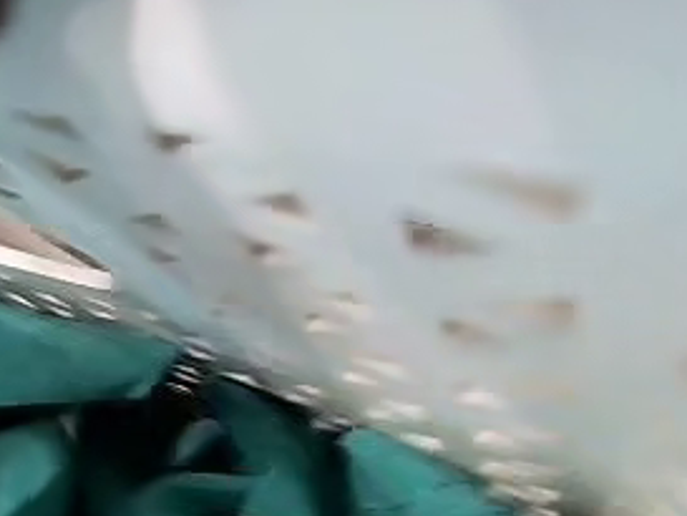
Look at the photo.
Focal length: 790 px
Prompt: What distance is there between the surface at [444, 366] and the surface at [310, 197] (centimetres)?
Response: 5.2 cm

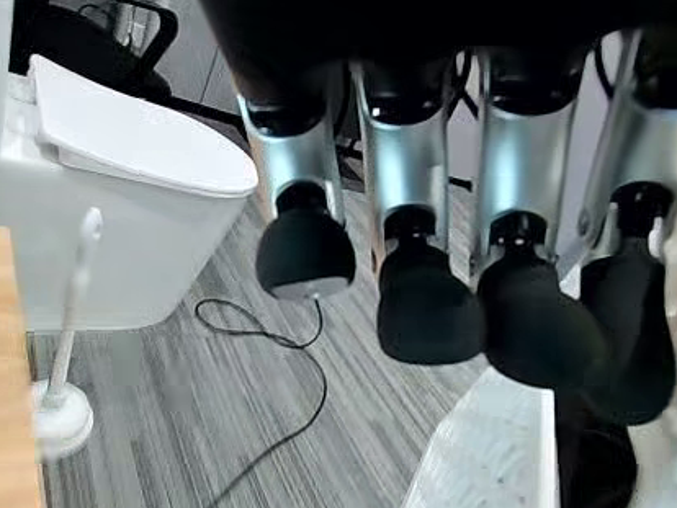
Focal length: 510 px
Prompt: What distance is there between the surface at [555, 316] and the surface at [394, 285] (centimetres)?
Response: 2.7 cm

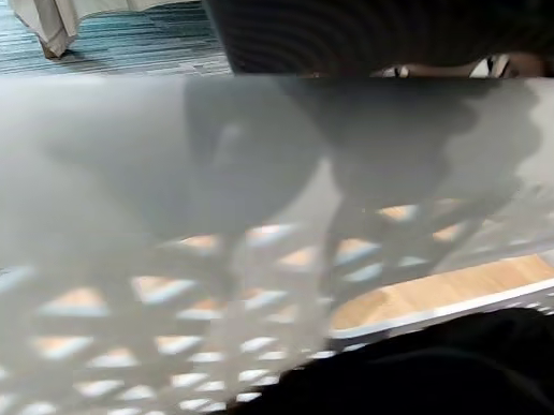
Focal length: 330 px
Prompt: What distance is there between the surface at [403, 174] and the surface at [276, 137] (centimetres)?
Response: 2.7 cm

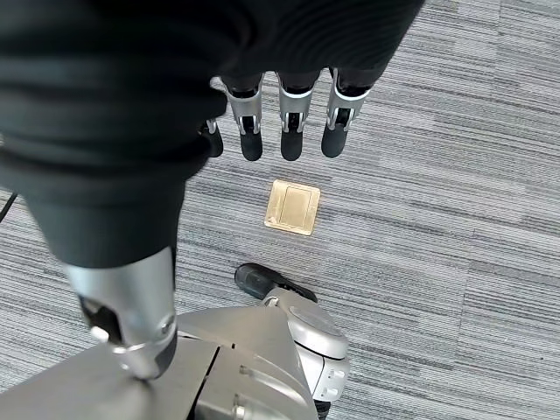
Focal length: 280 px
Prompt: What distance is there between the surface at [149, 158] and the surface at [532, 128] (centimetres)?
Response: 81.9 cm

